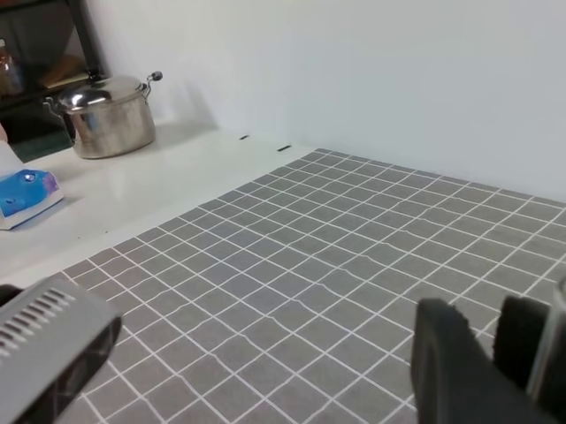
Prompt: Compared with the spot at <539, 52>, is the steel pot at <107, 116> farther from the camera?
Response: Yes.

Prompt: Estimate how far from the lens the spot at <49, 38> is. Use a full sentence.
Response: The distance between the lens and the spot at <49, 38> is 173.8 centimetres.

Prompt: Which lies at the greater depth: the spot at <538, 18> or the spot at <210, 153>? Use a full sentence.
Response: Out of the spot at <538, 18> and the spot at <210, 153>, the one further from the camera is the spot at <210, 153>.

